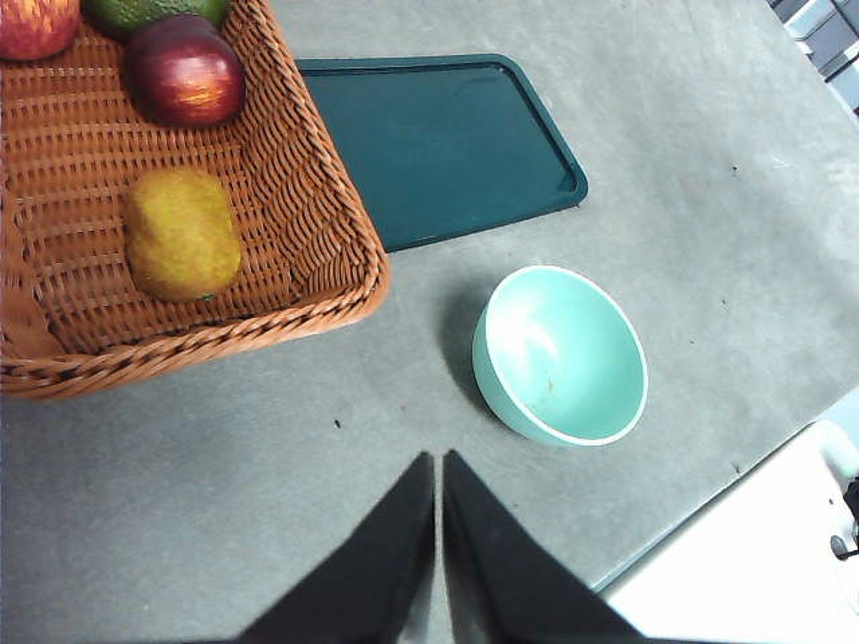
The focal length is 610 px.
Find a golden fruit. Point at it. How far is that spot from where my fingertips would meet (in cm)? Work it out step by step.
Where the fingertips would meet: at (444, 469), depth ≈ 12.3 cm
Golden fruit: at (183, 235), depth ≈ 29.4 cm
Forward = object depth − fingertip depth = 29.4 − 12.3 = 17.1 cm
Right of the fingertips ≈ -12.4 cm
Down from the fingertips ≈ -7.2 cm
Straight-line distance = √(forward² + right² + down²) = √(17.1² + (-12.4)² + (-7.2)²) = 22.3 cm
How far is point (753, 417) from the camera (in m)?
0.512
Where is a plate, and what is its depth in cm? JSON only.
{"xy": [436, 141], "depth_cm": 48.3}
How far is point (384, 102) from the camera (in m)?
0.475
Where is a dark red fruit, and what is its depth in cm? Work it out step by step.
Location: (185, 69)
Opposite edges: (126, 87), (237, 59)
Size in the image = √((237 − 126)² + (87 − 59)²) = 114 px
True size ≈ 6.5 cm
Depth = focal length × true size / size in the image = 610 × 6.5 / 114 = 34.8 cm
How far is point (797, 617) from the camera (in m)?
0.440
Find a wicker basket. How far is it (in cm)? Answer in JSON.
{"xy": [81, 337], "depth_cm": 30.2}
